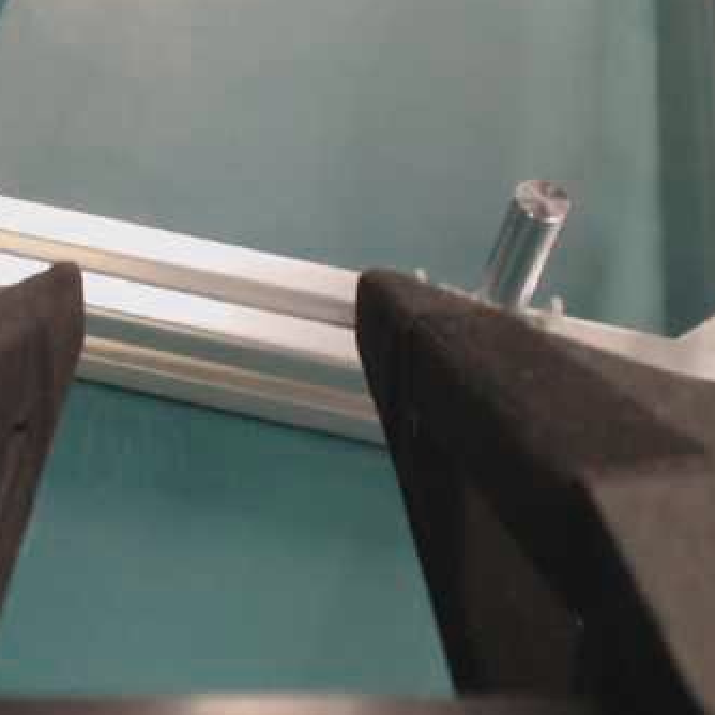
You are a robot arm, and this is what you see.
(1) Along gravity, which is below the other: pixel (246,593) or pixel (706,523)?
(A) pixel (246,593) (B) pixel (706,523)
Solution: (A)
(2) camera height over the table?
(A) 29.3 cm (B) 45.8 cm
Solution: (A)
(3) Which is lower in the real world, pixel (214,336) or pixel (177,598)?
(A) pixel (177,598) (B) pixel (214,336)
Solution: (A)
